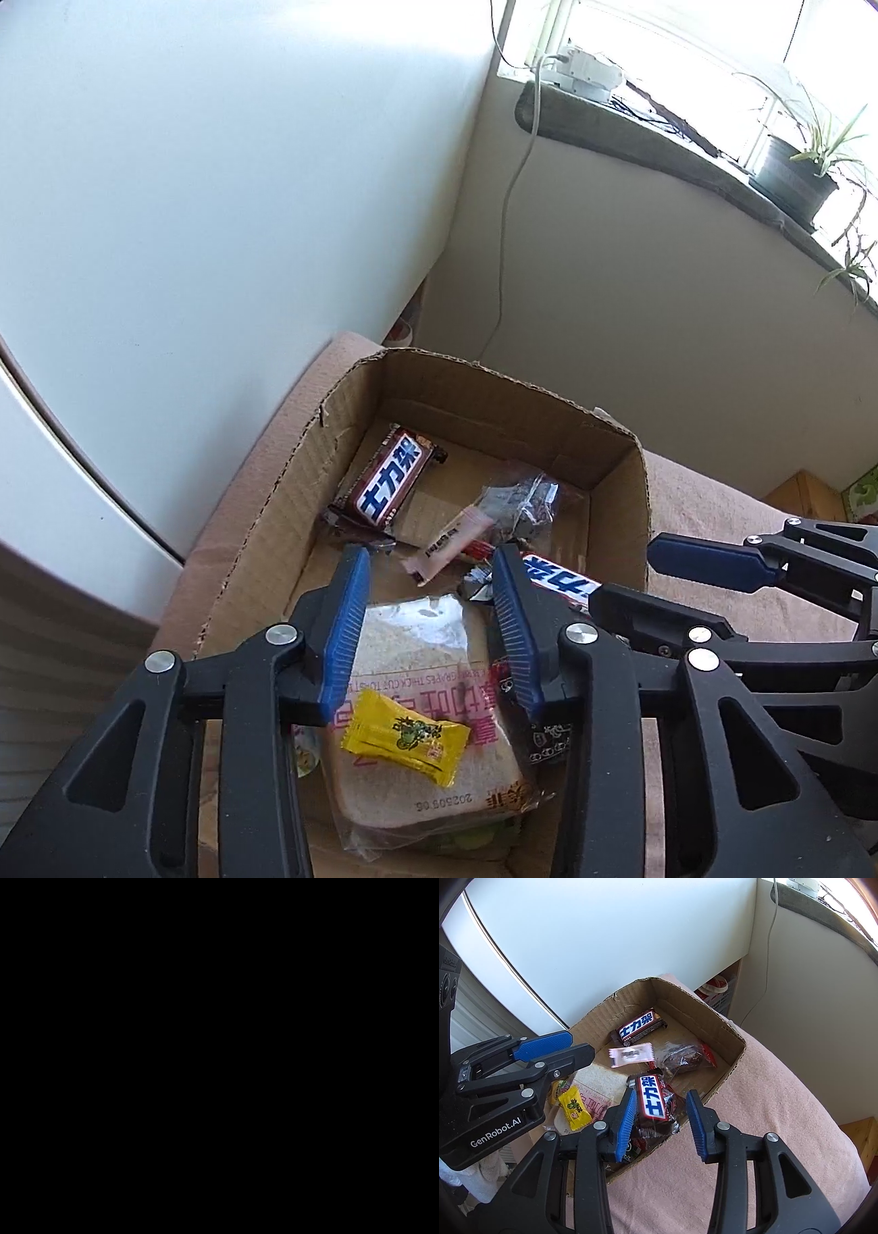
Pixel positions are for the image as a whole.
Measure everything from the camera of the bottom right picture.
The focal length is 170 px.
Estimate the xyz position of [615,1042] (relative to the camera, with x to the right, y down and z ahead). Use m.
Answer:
(-0.061, -0.012, 0.227)

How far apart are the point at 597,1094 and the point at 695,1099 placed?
12.0 cm

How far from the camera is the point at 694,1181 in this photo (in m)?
0.152

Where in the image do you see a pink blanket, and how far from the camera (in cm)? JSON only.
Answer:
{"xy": [768, 1097], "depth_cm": 17.9}

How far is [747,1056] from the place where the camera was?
20.9cm

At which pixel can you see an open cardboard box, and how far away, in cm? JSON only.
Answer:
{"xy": [736, 1040], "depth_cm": 16.1}

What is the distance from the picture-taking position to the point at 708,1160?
0.208 ft

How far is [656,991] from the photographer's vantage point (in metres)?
0.238

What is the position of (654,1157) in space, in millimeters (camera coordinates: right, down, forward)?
(-6, 125, 173)

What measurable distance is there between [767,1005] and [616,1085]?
0.673 m

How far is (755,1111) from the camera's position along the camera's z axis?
6.93 inches

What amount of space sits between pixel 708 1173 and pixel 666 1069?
0.135m

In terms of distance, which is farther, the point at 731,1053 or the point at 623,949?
the point at 623,949

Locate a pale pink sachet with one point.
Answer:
[631,1054]

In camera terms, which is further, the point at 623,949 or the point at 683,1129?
the point at 623,949

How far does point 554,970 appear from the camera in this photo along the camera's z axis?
176 millimetres

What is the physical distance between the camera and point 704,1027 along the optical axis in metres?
0.204

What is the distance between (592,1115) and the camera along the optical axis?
16.4 centimetres

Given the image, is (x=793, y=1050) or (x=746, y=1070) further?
(x=793, y=1050)

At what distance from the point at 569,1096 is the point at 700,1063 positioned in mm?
155
